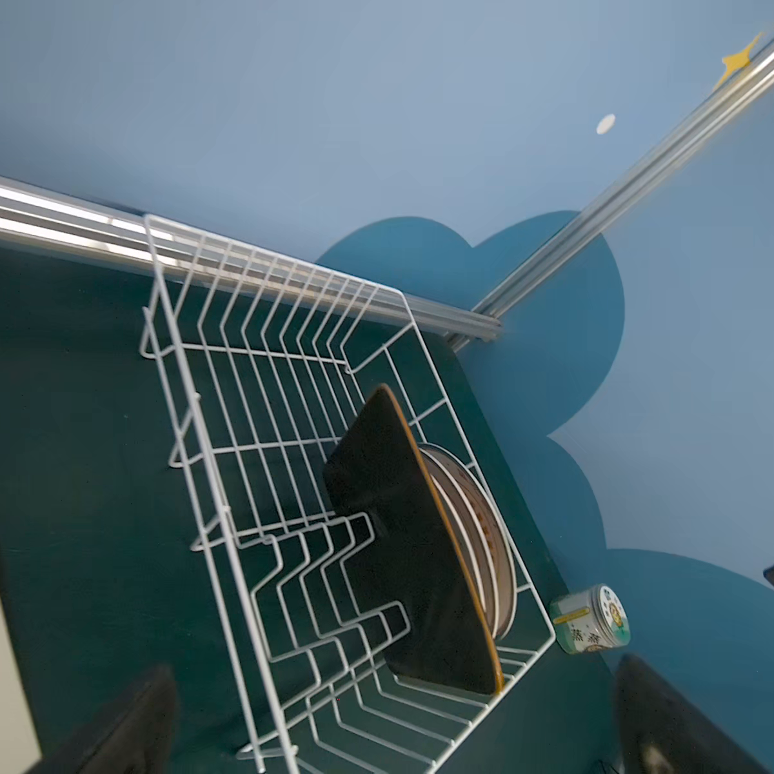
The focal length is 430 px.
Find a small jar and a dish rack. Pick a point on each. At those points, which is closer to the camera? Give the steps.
Small jar: pixel (589, 614), depth ≈ 64.4 cm
Dish rack: pixel (275, 337), depth ≈ 53.9 cm
Depths: 53.9 < 64.4
Closer to the camera: dish rack
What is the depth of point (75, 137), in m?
0.333
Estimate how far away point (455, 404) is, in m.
0.802
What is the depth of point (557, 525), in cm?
82.7
